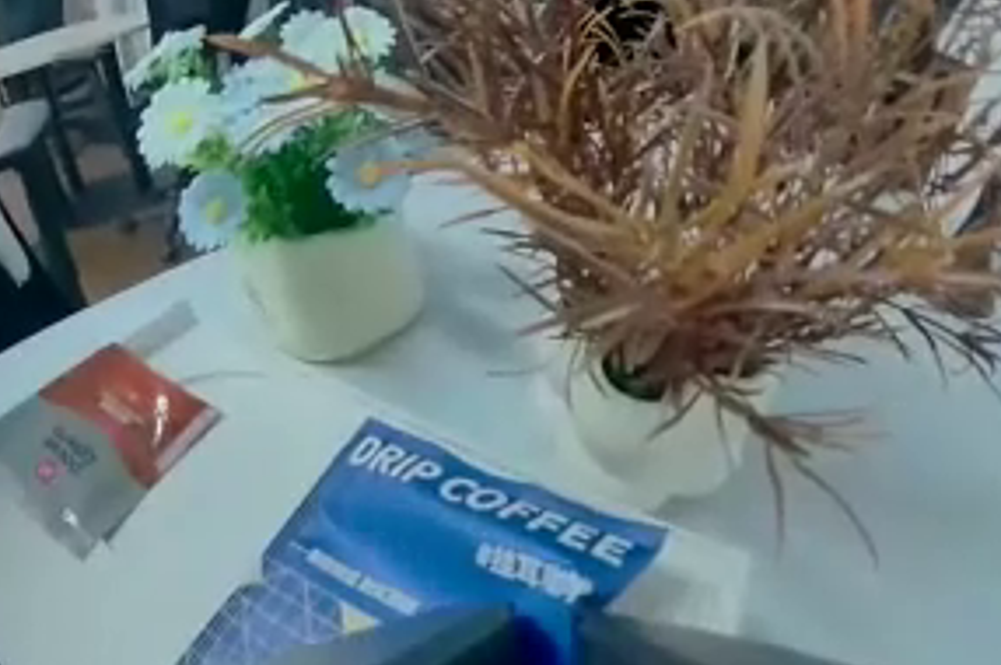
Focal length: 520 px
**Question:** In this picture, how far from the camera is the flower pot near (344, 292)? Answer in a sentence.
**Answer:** I'd say 10.8 in.

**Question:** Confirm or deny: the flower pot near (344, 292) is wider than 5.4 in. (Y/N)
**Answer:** N

